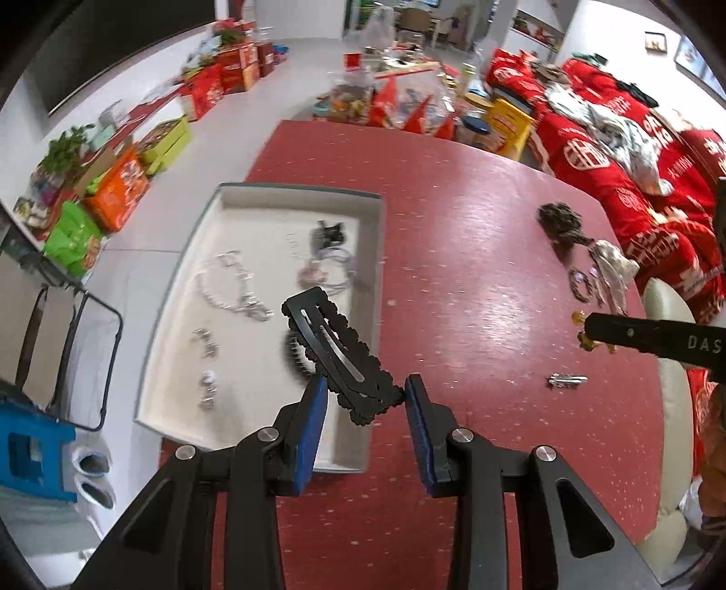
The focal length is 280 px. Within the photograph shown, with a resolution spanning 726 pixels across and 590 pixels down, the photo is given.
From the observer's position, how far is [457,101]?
69.5 centimetres

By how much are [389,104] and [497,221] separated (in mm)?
489

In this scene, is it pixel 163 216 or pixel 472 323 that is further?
pixel 163 216

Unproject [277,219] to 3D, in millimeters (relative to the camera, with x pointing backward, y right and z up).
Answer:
(-314, -107, 109)

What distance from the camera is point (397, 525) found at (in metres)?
0.194

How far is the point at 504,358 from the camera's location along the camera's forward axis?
0.904 feet

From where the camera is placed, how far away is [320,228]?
31.5 cm

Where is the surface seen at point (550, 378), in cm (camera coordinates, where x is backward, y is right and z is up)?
(-27.0, 21.7, -8.0)

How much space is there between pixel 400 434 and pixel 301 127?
50.7cm

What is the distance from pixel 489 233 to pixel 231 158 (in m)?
1.393

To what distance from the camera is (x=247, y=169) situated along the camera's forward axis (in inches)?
45.31

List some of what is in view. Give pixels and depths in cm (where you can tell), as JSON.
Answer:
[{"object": "red sofa", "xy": [585, 154]}, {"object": "grey tray", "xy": [377, 254], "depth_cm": 27.7}, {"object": "silver chain", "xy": [236, 291]}, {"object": "lilac hair tie", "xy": [336, 268]}, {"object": "large black scalloped hair clip", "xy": [338, 352], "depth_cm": 13.7}]

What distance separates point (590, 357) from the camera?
0.289 meters

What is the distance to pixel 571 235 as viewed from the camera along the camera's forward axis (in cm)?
34.0

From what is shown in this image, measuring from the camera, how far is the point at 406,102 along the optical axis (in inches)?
27.50

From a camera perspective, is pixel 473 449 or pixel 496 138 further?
pixel 496 138

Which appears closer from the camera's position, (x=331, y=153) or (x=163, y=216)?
(x=331, y=153)

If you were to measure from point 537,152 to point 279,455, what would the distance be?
6.446 ft
